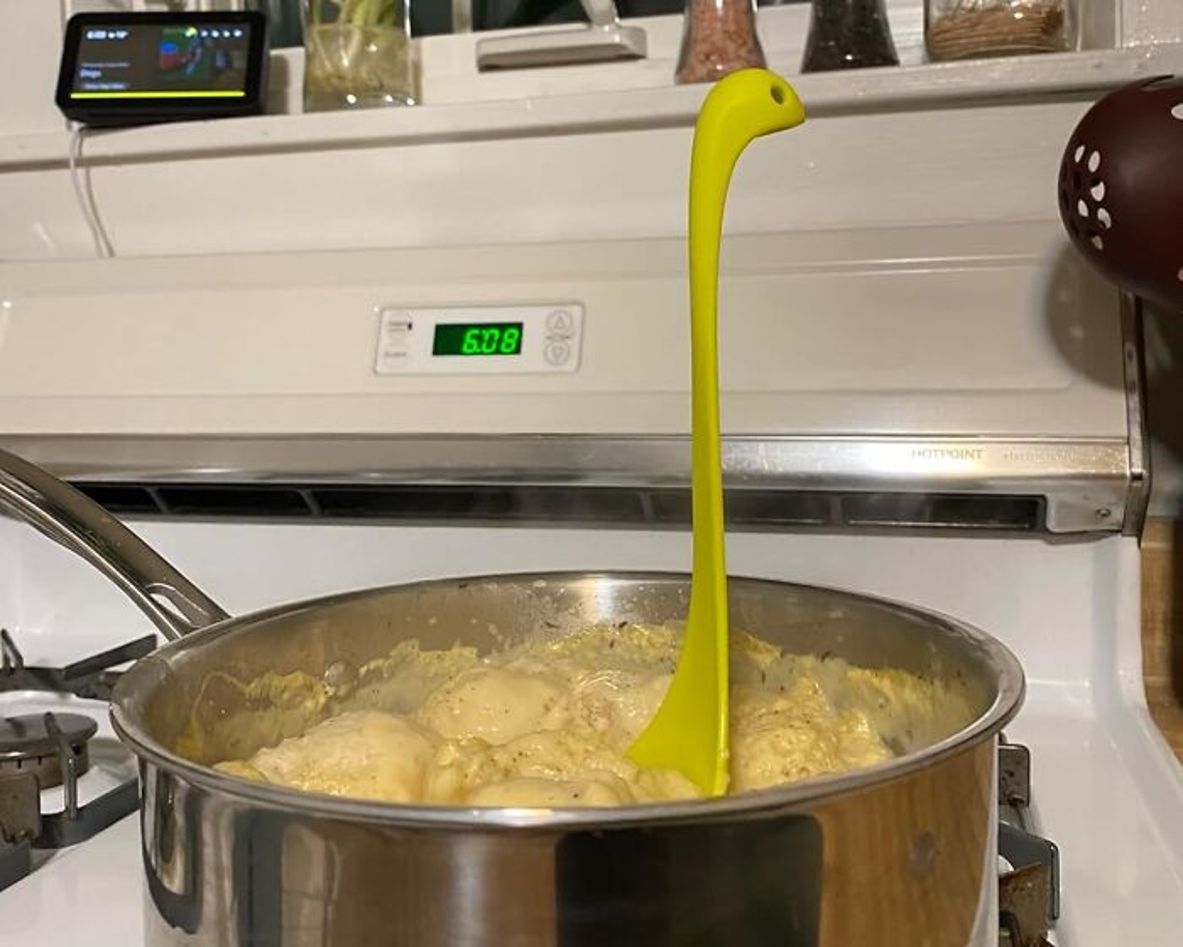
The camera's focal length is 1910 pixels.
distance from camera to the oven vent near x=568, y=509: 85.7 centimetres
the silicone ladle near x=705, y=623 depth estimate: 64.7 centimetres
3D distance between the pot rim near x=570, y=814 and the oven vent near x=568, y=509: 38.2 centimetres
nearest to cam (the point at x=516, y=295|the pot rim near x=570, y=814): the pot rim near x=570, y=814
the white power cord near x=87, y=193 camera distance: 97.7 centimetres
